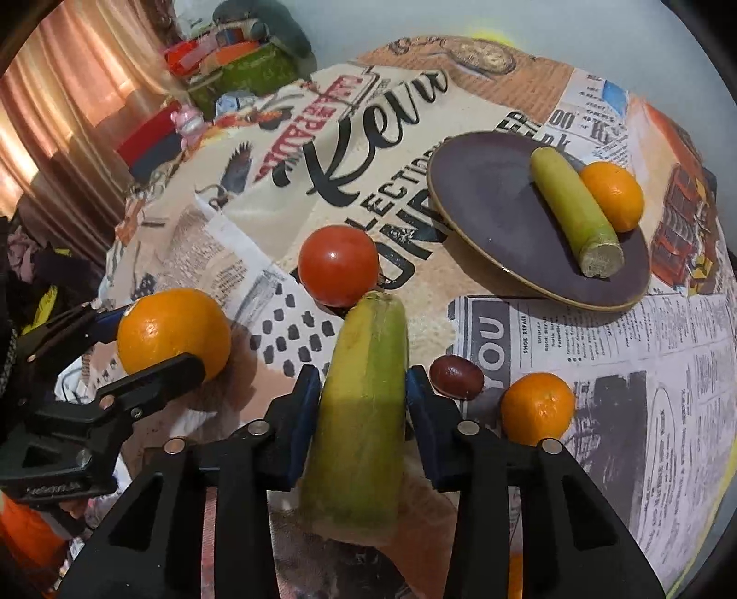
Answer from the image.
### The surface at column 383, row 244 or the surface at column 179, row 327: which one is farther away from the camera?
The surface at column 383, row 244

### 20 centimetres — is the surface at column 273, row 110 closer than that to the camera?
No

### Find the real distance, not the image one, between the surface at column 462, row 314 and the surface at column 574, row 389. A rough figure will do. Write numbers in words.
Eight centimetres

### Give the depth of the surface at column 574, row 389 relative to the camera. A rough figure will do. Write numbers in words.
Twelve centimetres

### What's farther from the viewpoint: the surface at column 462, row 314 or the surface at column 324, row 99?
The surface at column 324, row 99

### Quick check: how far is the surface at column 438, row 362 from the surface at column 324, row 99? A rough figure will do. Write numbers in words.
Thirty-four centimetres

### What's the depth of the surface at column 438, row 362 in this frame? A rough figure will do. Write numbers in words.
Fourteen centimetres

